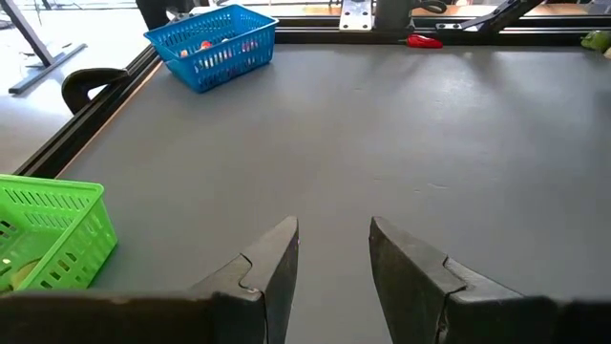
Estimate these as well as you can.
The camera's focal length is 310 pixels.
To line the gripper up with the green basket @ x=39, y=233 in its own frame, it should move 0.241 m to the left and 0.081 m down.
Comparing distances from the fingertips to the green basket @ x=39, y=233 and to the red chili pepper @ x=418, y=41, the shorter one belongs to the green basket.
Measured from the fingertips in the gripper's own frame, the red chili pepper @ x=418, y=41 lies 0.154 m to the right, 0.086 m up and 0.407 m forward.
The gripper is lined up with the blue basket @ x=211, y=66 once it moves 0.136 m to the left and 0.052 m up.
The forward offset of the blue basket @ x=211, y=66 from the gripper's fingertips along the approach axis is 0.322 m.
